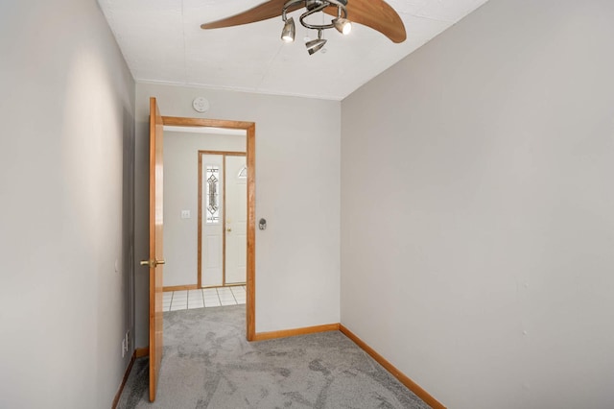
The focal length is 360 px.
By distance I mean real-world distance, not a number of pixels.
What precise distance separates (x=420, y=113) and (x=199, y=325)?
314 centimetres

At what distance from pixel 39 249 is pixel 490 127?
2143 millimetres

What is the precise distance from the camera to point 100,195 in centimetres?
202

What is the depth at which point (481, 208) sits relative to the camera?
79.5 inches

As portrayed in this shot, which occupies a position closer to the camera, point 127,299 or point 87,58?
point 87,58

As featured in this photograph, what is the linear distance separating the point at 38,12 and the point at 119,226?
5.42 feet

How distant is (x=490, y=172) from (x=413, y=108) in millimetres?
877

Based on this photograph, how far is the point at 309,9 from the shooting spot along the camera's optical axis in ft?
4.74

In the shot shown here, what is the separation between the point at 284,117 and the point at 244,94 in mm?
454

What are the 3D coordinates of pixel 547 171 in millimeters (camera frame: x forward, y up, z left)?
(1647, 153, -1111)

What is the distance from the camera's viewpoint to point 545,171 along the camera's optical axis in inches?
65.2

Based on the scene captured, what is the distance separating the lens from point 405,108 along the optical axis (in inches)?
107

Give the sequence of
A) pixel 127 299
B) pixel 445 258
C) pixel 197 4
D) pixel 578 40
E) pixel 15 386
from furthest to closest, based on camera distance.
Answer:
1. pixel 127 299
2. pixel 445 258
3. pixel 197 4
4. pixel 578 40
5. pixel 15 386

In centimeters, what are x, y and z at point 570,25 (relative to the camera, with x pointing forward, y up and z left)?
(155, 78, -115)

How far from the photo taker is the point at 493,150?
1937mm

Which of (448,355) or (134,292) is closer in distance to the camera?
(448,355)

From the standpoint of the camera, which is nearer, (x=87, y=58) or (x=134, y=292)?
(x=87, y=58)

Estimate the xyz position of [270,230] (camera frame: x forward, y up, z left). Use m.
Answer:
(3.61, -0.27, 0.37)

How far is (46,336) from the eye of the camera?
127 centimetres

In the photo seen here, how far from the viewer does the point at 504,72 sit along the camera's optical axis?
1.87 metres

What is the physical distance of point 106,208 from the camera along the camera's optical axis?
2186mm

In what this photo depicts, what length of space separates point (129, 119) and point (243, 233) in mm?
3178

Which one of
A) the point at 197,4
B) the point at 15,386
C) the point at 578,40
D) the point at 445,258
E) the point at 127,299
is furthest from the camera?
the point at 127,299
